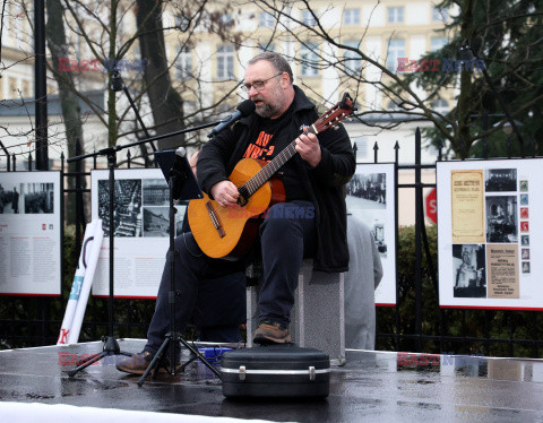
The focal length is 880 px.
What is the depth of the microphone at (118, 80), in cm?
794.5
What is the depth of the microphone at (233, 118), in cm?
478.5
